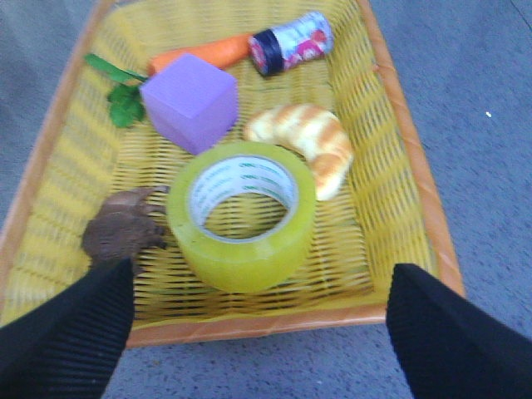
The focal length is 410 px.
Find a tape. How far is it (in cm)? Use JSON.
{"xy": [246, 265], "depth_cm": 26.7}
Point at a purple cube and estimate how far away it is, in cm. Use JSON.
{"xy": [191, 99], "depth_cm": 35.2}
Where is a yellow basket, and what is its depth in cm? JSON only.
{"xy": [385, 220], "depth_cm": 31.0}
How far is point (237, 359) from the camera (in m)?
0.28
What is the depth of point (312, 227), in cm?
29.4
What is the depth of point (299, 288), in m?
0.30
